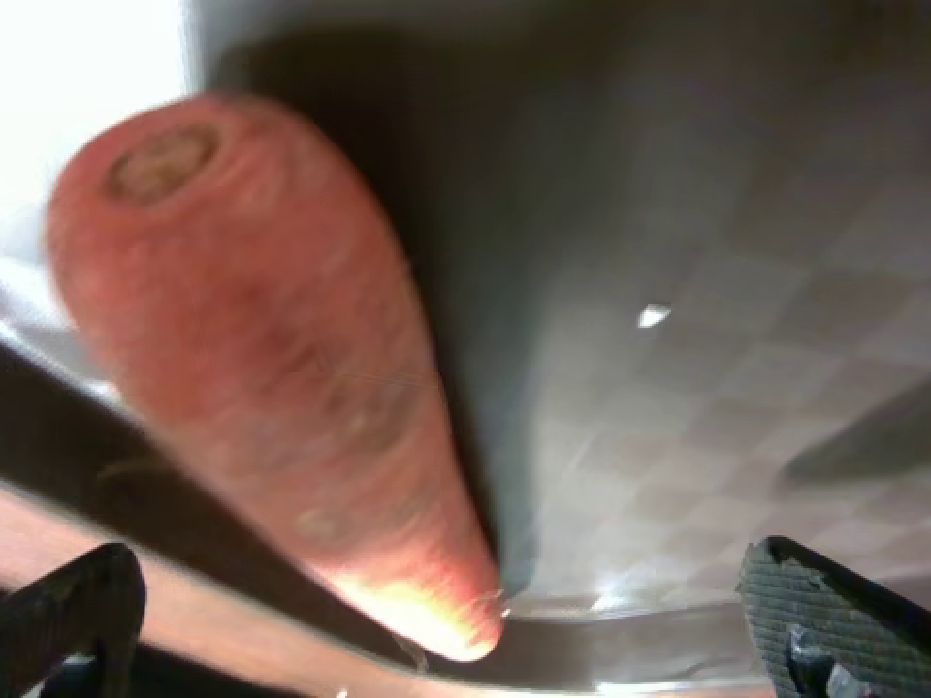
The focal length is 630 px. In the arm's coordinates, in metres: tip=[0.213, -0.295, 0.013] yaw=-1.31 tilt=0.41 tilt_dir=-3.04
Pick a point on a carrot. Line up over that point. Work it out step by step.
Carrot: pixel (237, 291)
Where the gripper would land: (437, 572)
Offset right in the picture ~ -0.016 m
Offset up in the picture ~ 0.060 m
Picture right, in the arm's axes = (cos(yaw), sin(yaw)) = (cos(-1.31), sin(-1.31)) = (0.258, -0.966)
Picture up, in the arm's axes = (-sin(yaw), cos(yaw)) = (0.966, 0.258)
Move = offset right * picture right + offset up * picture up = -0.016 * (0.258, -0.966) + 0.060 * (0.966, 0.258) = (0.054, 0.031) m
New position = tip + move = (0.213, -0.295) + (0.054, 0.031) = (0.267, -0.264) m
Distance to move = sqrt(0.054**2 + 0.031**2) = 0.062 m
Lined up before the move (within 0.02 m)? 0.062 >= 0.02, so no
